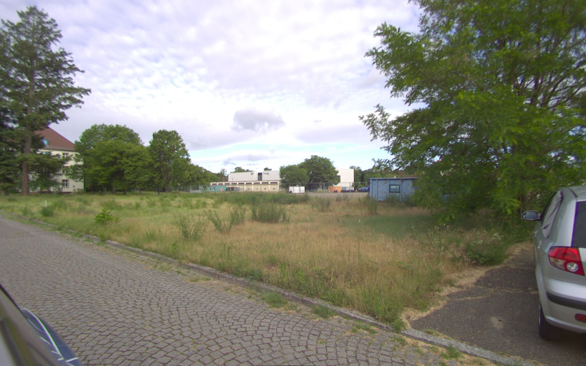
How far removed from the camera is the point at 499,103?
5804mm

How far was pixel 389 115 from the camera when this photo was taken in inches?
396

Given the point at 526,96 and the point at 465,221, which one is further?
the point at 465,221

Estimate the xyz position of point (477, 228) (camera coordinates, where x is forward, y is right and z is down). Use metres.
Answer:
(7.73, 4.79, 1.15)

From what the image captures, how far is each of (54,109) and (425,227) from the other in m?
63.9

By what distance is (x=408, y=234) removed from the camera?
797 cm

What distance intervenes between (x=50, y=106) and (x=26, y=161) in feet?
29.3

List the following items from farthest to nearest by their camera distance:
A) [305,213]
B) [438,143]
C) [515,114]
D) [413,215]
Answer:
[305,213] → [413,215] → [438,143] → [515,114]

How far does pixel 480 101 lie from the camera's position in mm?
5197

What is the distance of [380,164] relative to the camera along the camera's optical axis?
847cm

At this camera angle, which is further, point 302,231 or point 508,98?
point 302,231

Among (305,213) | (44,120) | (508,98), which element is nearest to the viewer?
(508,98)

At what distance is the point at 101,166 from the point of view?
60.9 meters

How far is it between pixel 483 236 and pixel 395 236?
204 cm

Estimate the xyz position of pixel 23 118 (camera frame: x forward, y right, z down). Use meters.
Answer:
(47.95, -41.73, -9.69)

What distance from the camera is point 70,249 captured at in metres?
8.07

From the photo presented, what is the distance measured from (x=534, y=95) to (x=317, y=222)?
7.69 meters

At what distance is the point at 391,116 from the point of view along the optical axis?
10.2m

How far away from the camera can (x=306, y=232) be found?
9.55 m

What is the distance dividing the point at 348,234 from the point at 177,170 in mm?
46454

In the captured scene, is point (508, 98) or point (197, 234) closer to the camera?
point (508, 98)

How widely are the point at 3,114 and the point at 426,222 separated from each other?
196ft

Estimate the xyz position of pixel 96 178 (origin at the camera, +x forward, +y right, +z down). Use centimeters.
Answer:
(5905, -3725, -71)
